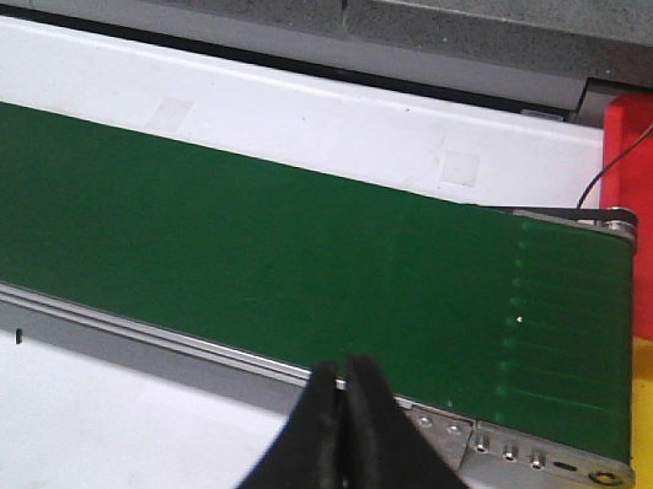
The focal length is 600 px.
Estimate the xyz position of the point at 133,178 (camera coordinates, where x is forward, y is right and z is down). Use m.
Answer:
(0.430, -0.135, -0.046)

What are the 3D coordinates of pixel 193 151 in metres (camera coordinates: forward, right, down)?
(0.443, -0.096, -0.068)

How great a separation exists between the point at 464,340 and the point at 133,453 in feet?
0.703

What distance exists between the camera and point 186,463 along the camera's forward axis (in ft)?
1.232

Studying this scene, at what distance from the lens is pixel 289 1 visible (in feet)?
1.809

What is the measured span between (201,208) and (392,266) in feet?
0.444

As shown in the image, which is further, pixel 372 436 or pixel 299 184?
pixel 299 184

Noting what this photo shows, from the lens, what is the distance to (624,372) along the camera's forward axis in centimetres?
32.9

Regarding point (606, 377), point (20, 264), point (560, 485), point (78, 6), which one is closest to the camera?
point (606, 377)

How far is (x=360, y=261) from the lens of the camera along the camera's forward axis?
379 mm

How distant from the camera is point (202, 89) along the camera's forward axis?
24.05 inches

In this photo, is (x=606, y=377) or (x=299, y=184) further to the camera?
(x=299, y=184)

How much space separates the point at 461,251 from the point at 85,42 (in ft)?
1.629

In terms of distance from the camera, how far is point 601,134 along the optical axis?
55.3 centimetres

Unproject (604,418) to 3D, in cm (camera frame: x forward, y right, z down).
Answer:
(31.3, 14.4, 9.0)

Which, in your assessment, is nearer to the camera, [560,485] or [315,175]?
[560,485]

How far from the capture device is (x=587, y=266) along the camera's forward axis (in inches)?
14.64

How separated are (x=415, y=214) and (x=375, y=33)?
22.6 centimetres

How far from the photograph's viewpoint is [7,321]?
0.441m

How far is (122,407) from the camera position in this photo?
0.399 metres

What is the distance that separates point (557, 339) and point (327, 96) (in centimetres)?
35.0

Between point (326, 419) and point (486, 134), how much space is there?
50.6 centimetres

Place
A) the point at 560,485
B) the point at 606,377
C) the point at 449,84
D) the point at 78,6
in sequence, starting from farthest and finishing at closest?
the point at 78,6, the point at 449,84, the point at 560,485, the point at 606,377
